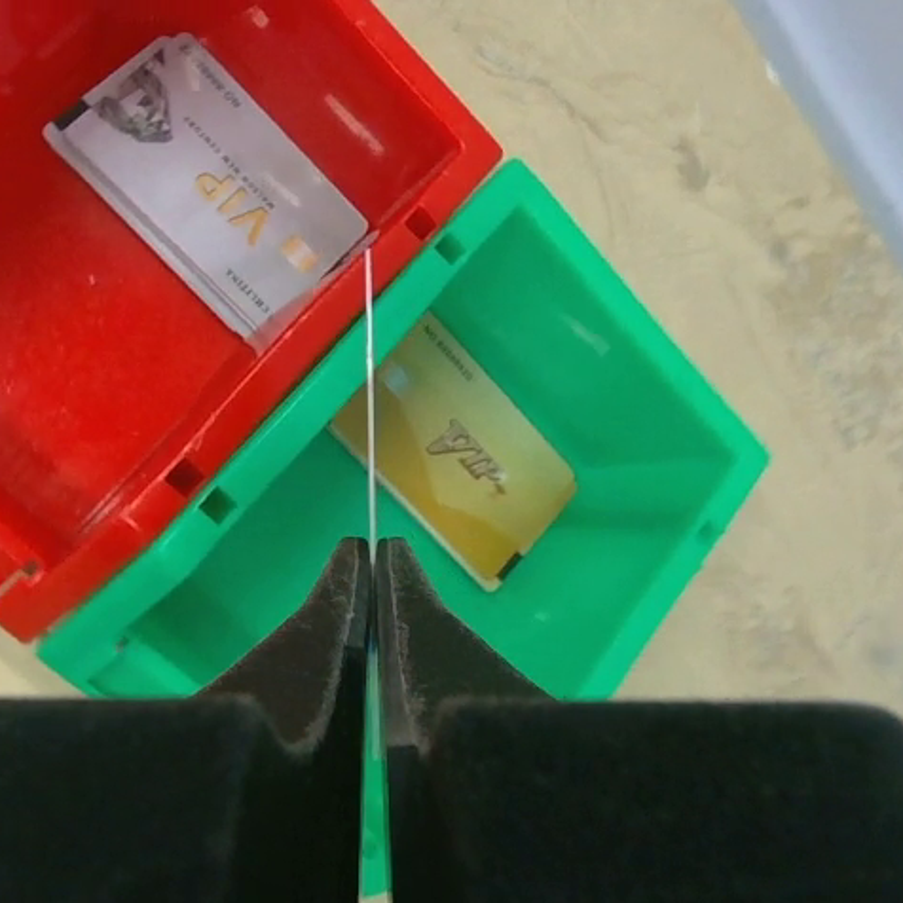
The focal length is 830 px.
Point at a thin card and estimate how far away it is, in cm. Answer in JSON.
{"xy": [167, 137], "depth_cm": 25.7}
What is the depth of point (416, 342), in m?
0.285
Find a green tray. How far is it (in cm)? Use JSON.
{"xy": [515, 279], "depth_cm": 24.3}
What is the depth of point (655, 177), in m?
0.336
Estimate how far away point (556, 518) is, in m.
0.301
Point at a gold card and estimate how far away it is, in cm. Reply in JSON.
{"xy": [475, 473], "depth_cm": 29.1}
